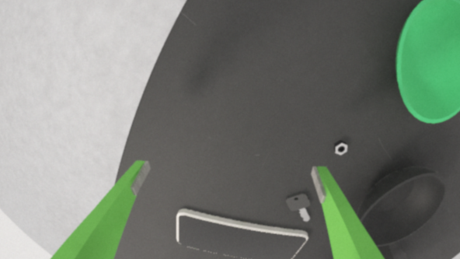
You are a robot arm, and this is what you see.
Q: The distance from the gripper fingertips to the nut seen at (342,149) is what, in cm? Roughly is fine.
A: The gap is 9 centimetres.
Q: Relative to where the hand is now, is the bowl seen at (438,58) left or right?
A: I'd say right.
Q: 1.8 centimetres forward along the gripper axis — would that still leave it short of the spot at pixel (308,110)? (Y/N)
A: Y
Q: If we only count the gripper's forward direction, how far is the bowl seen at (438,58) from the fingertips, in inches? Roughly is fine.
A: Something like 1 inch.
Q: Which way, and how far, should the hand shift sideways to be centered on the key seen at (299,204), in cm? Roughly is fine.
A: 6 centimetres to the right, roughly.
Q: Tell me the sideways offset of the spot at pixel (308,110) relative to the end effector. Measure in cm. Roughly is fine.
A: Best guess: 5 centimetres to the right.
